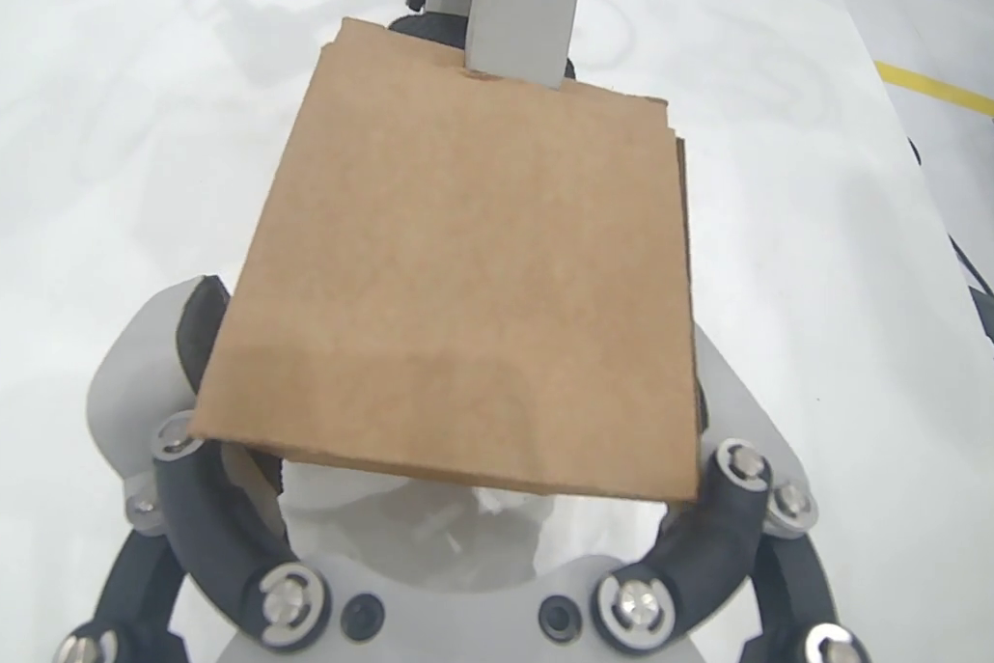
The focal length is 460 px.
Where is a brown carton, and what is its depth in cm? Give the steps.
Location: (462, 293)
Edges: (258, 223), (691, 332)
Span in pixels = √((691 - 258)² + (332 - 223)²) = 447 px
Actual span ≈ 7.9 cm
Distance = focal length × actual span / span in pixels = 460 × 7.9 / 447 = 8.1 cm
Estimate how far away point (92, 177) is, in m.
0.161
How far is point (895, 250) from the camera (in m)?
0.231
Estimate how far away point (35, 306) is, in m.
0.139
